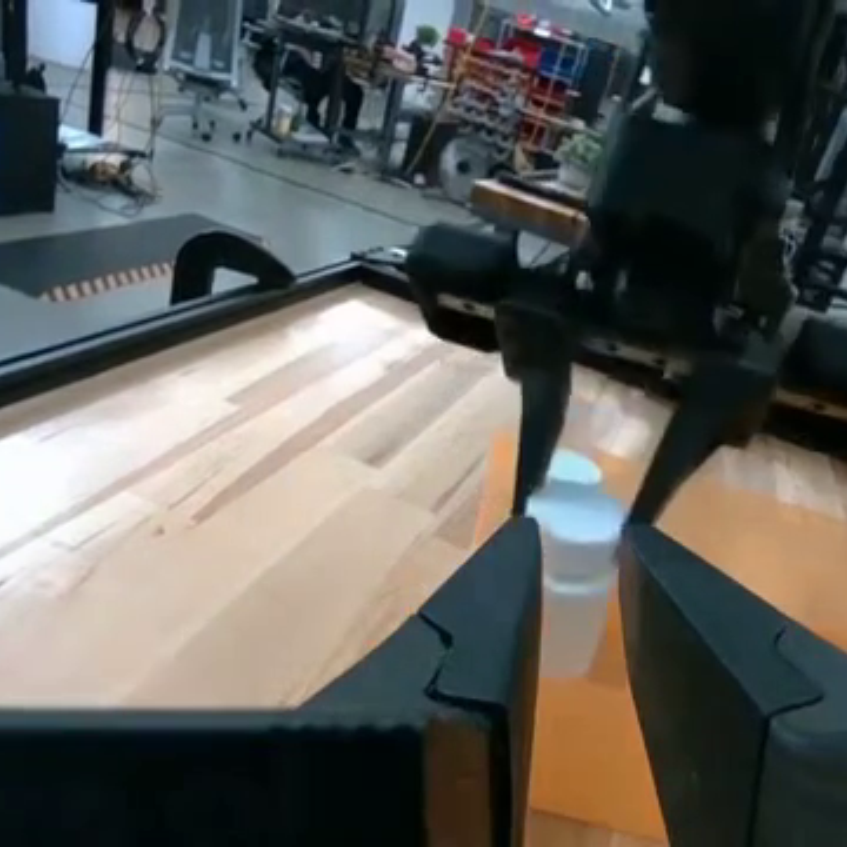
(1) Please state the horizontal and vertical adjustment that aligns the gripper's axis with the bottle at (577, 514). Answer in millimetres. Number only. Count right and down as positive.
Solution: 10, 63
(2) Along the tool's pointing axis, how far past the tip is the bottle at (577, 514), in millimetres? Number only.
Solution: 144
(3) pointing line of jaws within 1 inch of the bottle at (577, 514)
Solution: Nope
